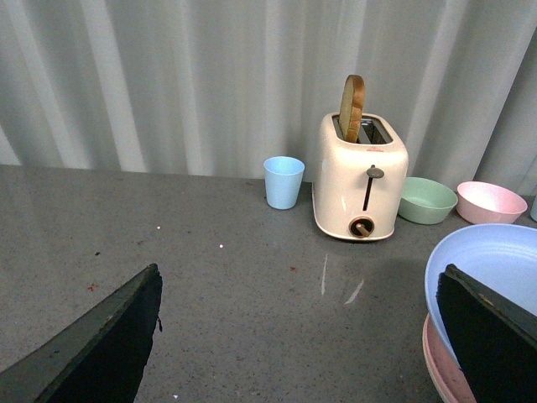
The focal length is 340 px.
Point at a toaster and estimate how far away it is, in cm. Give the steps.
Location: (358, 180)
Edges: (317, 172), (404, 182)
Size in the image = sqrt((404 - 317)^2 + (182 - 172)^2) = 88 px
Actual size ≈ 14.1 cm
Depth = focal length * actual size / size in the image = 340 * 14.1 / 88 = 54.5 cm
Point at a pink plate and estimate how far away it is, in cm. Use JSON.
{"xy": [450, 382], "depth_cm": 33.7}
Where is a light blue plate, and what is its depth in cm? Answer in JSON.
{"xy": [497, 253], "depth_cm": 37.1}
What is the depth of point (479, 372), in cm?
8.3
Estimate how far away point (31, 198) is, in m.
0.68
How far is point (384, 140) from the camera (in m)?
0.56
